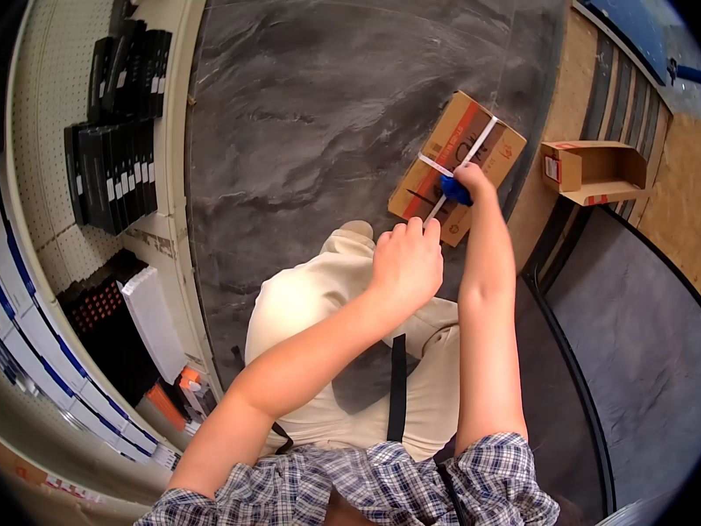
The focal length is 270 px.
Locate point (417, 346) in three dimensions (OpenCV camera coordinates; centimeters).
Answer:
(15.1, 18.8, 56.8)

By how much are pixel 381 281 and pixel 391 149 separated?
0.445 m

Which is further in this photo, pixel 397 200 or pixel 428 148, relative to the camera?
pixel 397 200

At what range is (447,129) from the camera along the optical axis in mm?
512

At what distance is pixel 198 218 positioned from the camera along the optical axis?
804 mm

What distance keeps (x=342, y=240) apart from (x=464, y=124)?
41.9 cm

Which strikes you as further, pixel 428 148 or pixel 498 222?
pixel 428 148

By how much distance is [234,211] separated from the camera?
2.490ft

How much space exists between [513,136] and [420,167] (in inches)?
9.61

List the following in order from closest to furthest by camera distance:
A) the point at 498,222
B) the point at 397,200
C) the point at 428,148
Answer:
the point at 498,222, the point at 428,148, the point at 397,200

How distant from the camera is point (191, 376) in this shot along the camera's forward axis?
1.144m

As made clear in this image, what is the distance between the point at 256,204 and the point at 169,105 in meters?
0.397

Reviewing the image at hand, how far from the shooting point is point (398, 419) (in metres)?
0.433

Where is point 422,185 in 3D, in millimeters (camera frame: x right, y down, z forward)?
(167, -177, 583)

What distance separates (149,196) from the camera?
0.606 m

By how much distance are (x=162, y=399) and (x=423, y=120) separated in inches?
68.58

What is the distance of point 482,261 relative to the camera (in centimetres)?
34.2

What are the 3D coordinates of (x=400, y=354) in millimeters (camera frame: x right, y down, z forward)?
(108, 197, 549)

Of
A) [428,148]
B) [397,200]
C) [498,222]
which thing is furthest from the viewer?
[397,200]

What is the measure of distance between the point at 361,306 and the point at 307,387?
11.0cm

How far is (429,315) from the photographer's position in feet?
1.875

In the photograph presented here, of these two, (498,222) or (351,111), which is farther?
(351,111)

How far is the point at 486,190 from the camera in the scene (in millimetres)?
413
